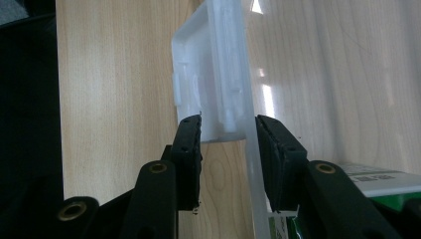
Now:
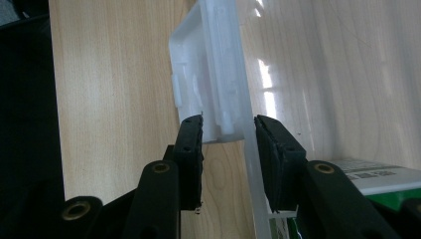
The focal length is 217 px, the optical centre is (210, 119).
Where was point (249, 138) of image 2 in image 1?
[251, 138]
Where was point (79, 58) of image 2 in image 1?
[84, 56]
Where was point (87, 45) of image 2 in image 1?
[92, 44]
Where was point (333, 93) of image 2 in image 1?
[333, 98]
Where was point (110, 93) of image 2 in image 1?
[113, 91]
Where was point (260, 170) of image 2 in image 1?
[261, 170]
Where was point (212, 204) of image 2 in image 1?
[211, 205]
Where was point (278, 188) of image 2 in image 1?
[278, 188]
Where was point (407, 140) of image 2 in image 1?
[407, 147]
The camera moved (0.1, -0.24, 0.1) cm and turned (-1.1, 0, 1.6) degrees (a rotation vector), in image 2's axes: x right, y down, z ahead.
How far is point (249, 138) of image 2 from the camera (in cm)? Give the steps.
Match in image 1: (251, 138)
Lens distortion: small
Corrected for the turn = (251, 138) rotated by (1.1, 0, -1.6) degrees = (251, 133)
Parallax in y = 133 - 138 = -5 px, too small to triangulate
Estimated depth ≈ 8.0 cm
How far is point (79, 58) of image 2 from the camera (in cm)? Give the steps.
Match in image 1: (84, 56)
Lens distortion: small
Corrected for the turn = (84, 56) rotated by (1.1, 0, -1.6) degrees = (82, 55)
Parallax in x = 82 - 79 = 3 px, too small to triangulate
Estimated depth ≈ 18.8 cm
